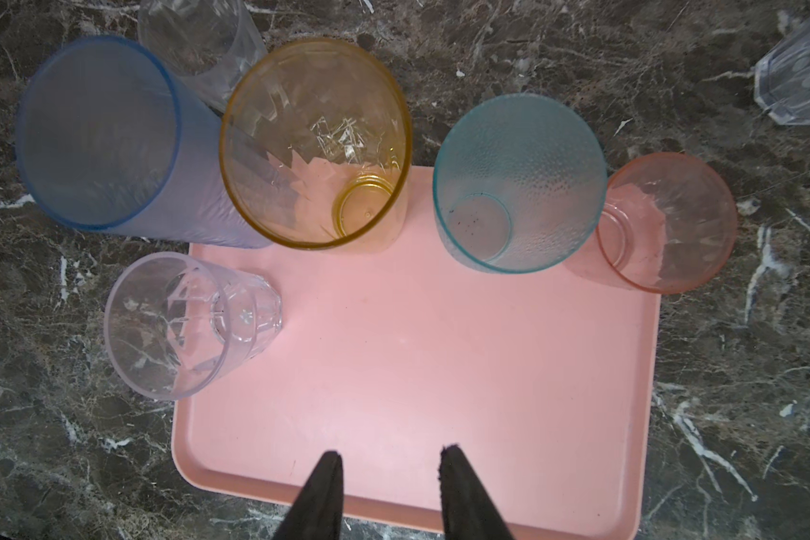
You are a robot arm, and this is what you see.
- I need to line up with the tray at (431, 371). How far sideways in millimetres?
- 34 mm to the right.
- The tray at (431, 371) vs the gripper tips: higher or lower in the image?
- Higher.
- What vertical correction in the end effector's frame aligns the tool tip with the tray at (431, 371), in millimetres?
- 93 mm down.
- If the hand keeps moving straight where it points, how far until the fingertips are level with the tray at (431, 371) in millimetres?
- 144 mm.
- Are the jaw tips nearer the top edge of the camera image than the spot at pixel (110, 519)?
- Yes.
